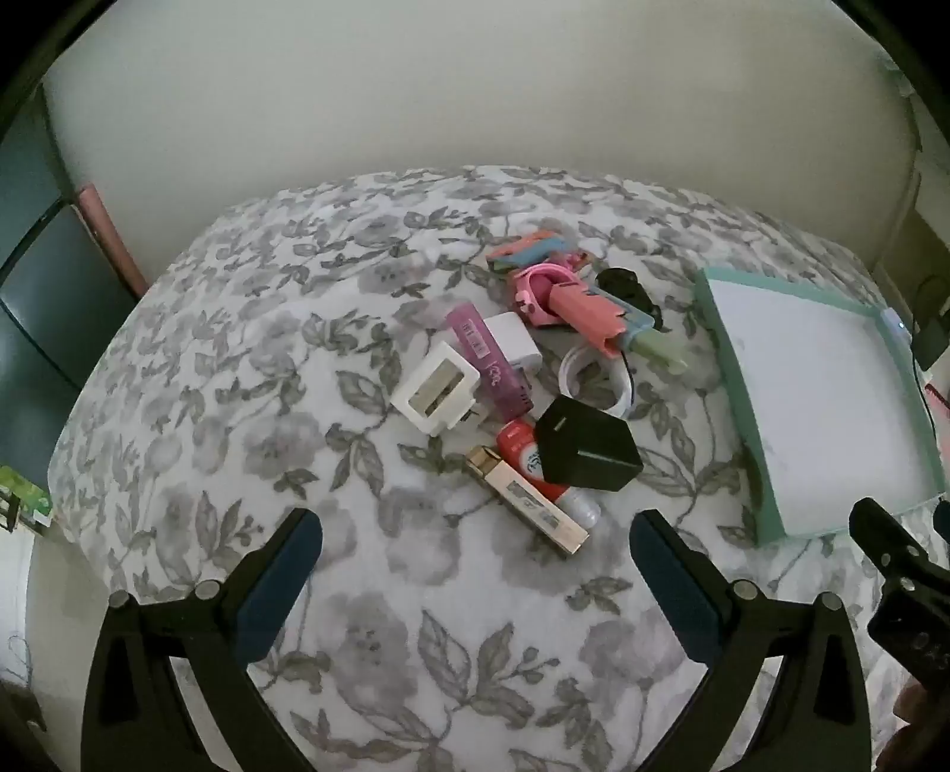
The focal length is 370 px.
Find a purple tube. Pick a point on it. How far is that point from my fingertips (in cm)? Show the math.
Where the fingertips would meet: pixel (472, 503), depth ≈ 13.1 cm
Purple tube: pixel (506, 387), depth ≈ 22.1 cm
Forward = object depth − fingertip depth = 22.1 − 13.1 = 9.0 cm
Right of the fingertips ≈ 2.0 cm
Down from the fingertips ≈ -4.7 cm
Distance = √(forward² + right² + down²) = √(9.0² + 2.0² + (-4.7)²) = 10.3 cm
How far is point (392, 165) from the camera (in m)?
0.524
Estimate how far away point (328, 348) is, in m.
0.298
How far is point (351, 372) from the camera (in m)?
0.280
